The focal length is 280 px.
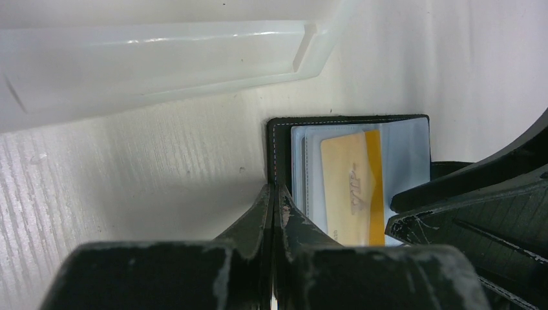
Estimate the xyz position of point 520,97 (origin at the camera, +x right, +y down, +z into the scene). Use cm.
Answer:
(31.1, -7.5, 35.5)

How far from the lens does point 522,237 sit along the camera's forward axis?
136 millimetres

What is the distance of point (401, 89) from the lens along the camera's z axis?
0.21m

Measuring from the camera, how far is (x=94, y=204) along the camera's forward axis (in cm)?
10.9

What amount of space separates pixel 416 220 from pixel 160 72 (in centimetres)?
14.9

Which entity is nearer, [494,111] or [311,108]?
[311,108]

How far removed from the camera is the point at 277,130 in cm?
15.0

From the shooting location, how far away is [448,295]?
0.095 ft

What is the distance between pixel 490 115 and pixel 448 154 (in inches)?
3.93

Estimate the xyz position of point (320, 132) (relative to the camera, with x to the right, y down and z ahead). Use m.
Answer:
(0.024, -0.014, 0.161)

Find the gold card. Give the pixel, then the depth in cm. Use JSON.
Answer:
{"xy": [349, 187], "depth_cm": 17.7}

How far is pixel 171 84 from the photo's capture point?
0.09 meters

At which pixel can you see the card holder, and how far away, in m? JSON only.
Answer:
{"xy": [337, 120], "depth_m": 0.174}

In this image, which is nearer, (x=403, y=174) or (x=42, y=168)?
(x=42, y=168)

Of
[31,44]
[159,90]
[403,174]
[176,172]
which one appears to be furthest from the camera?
[403,174]

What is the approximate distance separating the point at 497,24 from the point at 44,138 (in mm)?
405

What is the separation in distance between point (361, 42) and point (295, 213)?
139 mm

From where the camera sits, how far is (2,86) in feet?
0.21

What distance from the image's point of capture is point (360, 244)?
0.604ft
